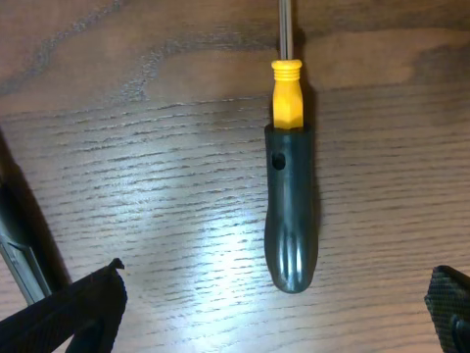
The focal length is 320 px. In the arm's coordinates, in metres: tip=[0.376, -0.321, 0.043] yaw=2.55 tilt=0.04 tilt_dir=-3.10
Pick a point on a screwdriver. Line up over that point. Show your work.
Screwdriver: at (290, 219)
Spot straight below the gripper: (270, 224)
Gap right in the picture ≈ 0.008 m
Gap up in the picture ≈ 0.003 m
Picture right, in the arm's axes = (cos(yaw), sin(yaw)) = (cos(2.55), sin(2.55)) = (-0.830, 0.558)
Picture up, in the arm's axes = (-sin(yaw), cos(yaw)) = (-0.558, -0.830)
Move = gap right · picture right + gap up · picture up = 0.008 · (-0.830, 0.558) + 0.003 · (-0.558, -0.830) = (-0.008, 0.002) m
Target = tip + move = (0.376, -0.321) + (-0.008, 0.002) = (0.368, -0.319) m
Distance to move = √((-0.008)² + 0.002²) = 0.008 m
Lined up before moving (within 0.02 m)? 0.008 < 0.02, so yes
